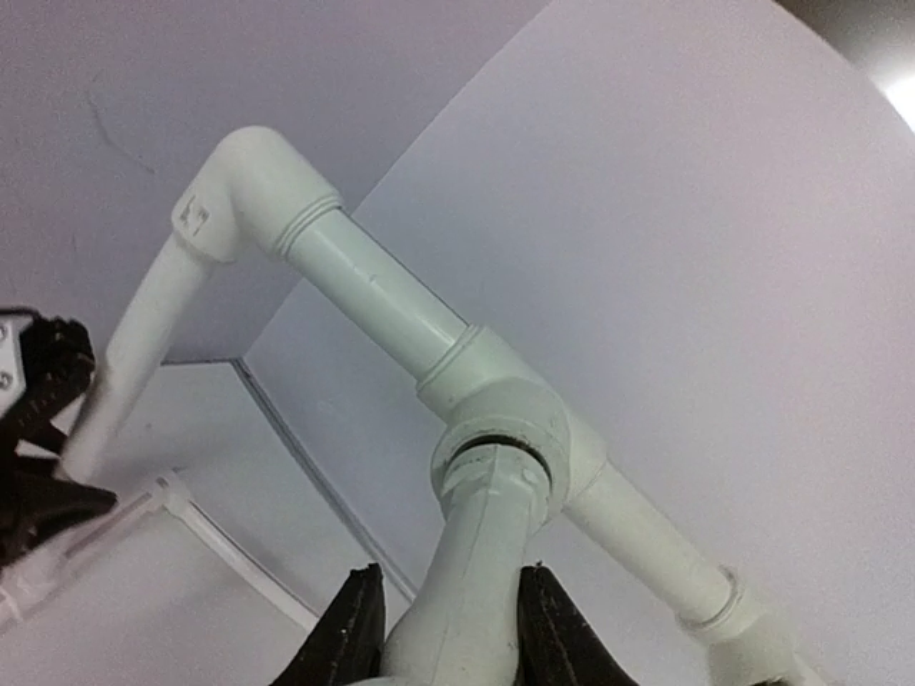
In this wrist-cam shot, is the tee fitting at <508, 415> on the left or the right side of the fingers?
Right.

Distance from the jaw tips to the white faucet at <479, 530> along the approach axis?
0.8 centimeters.

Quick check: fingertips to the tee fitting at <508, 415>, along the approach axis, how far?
5.0 centimeters.

